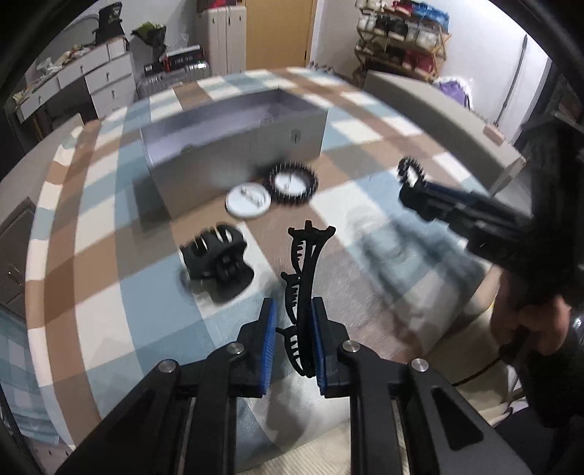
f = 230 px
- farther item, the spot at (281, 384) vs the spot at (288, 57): the spot at (288, 57)
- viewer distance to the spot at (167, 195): 6.5 inches
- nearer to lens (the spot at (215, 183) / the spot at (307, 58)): the spot at (215, 183)
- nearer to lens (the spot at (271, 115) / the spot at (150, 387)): the spot at (150, 387)
